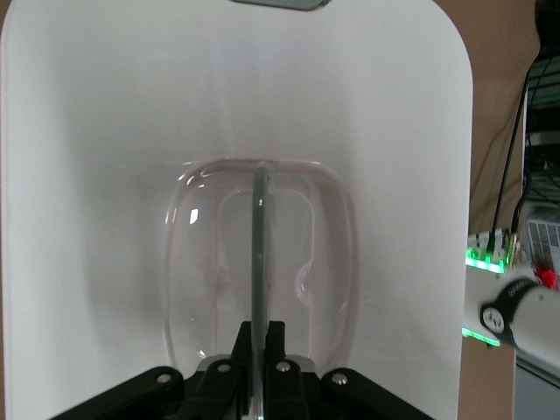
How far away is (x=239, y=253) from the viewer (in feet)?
0.65

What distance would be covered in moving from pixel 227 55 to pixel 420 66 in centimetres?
11.5

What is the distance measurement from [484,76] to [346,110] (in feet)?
1.98

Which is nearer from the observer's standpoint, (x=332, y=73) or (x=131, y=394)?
(x=131, y=394)

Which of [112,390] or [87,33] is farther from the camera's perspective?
[87,33]

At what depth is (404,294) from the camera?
0.22 meters

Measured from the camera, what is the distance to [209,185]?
0.657ft

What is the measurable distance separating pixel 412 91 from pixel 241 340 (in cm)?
17.2

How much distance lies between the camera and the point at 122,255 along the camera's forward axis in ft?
0.64

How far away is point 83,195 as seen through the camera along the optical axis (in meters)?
0.19

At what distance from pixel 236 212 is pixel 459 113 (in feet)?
0.48

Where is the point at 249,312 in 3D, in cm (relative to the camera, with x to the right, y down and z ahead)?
(-1.9, 5.7, 19.6)

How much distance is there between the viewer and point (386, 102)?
206 mm

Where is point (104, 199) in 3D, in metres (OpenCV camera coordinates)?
(-0.101, -0.008, 0.191)

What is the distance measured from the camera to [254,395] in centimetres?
12.6

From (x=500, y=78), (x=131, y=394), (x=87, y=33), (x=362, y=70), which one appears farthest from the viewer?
(x=500, y=78)

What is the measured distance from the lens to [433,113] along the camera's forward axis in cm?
20.6
